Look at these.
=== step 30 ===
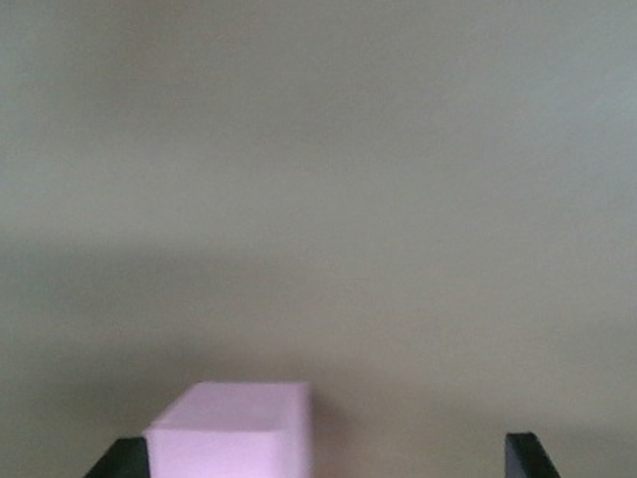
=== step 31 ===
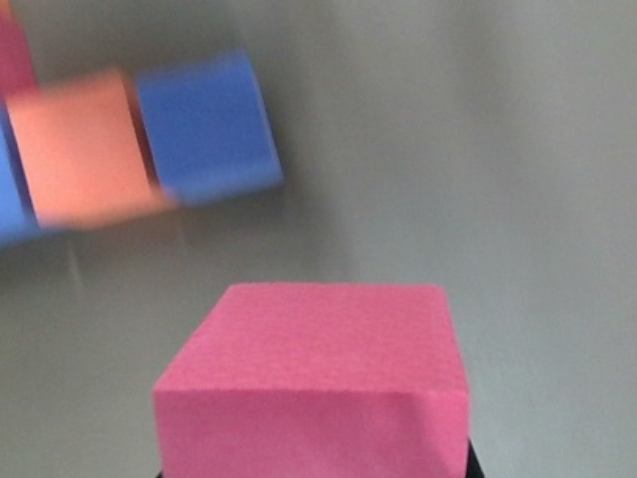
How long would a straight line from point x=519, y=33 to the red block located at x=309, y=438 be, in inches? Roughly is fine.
Approximately 13 inches.
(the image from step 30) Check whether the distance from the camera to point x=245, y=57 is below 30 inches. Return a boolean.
True
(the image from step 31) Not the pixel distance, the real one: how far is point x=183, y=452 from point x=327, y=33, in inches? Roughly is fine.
I'd say 12 inches.
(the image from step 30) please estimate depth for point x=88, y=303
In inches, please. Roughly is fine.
14 inches from the camera.
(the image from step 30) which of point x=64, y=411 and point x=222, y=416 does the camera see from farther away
Point x=64, y=411, by depth.
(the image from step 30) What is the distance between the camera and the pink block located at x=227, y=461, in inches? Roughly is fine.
Roughly 11 inches.
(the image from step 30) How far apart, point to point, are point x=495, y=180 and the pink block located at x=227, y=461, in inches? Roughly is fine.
Estimated: 7 inches.
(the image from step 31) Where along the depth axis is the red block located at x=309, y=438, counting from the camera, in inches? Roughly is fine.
The depth is 4 inches.
